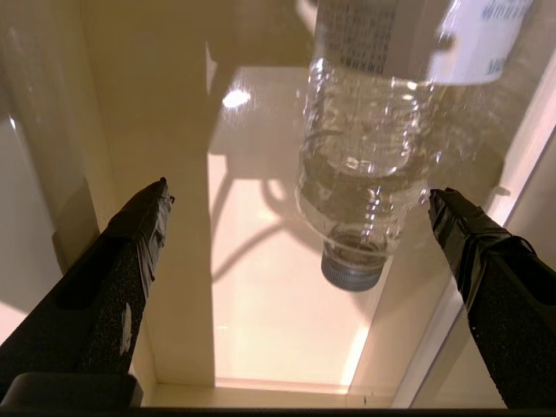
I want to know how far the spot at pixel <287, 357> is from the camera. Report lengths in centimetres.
28.6 centimetres
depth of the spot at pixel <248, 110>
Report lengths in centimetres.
18.0 centimetres
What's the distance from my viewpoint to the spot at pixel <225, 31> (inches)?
6.4 inches
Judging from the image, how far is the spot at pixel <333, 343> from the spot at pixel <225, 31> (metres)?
0.222 metres
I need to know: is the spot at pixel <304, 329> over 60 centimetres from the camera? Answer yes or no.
no
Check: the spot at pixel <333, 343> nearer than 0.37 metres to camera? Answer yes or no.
yes
